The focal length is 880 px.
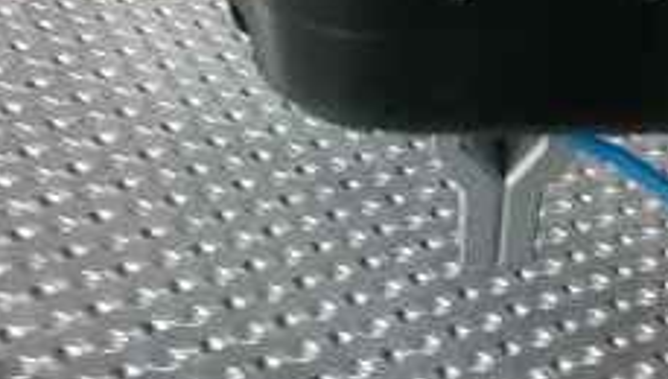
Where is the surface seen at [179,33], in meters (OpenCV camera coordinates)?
(-0.075, -0.076, 0.444)

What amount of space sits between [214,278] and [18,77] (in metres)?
0.139

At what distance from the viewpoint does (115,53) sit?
42.4 centimetres

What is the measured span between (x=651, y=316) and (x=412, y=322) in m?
0.101

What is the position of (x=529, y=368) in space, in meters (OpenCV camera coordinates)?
(0.072, 0.066, 0.320)

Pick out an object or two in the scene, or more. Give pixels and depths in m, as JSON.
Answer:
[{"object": "worktop", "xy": [94, 258], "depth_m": 0.332}]

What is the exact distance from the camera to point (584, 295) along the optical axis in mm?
350

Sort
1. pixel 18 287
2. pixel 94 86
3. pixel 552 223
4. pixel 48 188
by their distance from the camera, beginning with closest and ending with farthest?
pixel 18 287, pixel 48 188, pixel 552 223, pixel 94 86

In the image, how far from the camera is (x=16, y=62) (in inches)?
16.09

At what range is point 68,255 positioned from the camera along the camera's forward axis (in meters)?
0.335

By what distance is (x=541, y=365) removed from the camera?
32.1 cm

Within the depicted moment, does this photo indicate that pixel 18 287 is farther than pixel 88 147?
No

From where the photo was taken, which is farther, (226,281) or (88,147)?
(88,147)

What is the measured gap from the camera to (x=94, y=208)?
13.78 inches

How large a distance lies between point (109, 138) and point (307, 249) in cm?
9.8

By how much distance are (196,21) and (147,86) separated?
59 millimetres

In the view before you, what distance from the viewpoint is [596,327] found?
33.8 centimetres

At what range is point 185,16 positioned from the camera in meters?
0.456
